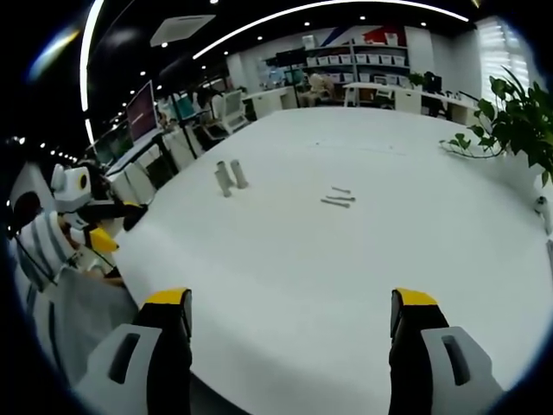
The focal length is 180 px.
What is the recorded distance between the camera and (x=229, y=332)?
177 mm

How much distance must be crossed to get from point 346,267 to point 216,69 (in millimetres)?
6474

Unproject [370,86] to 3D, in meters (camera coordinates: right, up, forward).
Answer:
(1.361, 2.007, 2.206)

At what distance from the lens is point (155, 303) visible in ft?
0.217

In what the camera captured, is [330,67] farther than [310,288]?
Yes

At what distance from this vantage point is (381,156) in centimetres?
40.1

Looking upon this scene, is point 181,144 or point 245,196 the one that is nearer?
point 245,196

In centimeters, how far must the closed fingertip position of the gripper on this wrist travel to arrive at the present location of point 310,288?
9.1

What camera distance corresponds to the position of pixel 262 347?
0.160 meters

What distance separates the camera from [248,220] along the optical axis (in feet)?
1.054

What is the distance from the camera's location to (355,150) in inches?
17.53

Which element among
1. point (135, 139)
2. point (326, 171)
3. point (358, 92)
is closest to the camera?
point (326, 171)

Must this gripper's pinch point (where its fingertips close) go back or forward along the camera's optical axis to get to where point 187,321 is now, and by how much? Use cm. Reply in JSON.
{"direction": "back", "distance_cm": 5.5}

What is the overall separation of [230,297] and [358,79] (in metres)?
5.143

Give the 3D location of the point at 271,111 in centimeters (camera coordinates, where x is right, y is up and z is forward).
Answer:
(-25.1, 185.1, 303.6)

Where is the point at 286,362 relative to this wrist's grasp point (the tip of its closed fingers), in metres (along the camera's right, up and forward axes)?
(-0.003, -0.096, 0.017)

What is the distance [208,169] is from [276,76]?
13.664ft

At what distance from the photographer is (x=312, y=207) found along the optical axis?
314mm

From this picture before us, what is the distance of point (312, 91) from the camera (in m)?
3.402

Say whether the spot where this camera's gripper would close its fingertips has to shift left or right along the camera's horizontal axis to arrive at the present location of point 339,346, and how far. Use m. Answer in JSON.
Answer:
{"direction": "right", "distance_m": 0.052}

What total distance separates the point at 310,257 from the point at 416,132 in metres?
0.628

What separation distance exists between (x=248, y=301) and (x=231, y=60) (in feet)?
21.215

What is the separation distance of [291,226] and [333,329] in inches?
6.62

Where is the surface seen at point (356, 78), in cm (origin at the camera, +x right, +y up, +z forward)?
(179.6, 335.9, 348.4)

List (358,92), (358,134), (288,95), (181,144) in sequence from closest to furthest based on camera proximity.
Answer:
(358,134), (181,144), (288,95), (358,92)

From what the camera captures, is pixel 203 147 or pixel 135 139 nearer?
pixel 135 139

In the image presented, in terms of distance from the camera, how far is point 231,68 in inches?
170.04
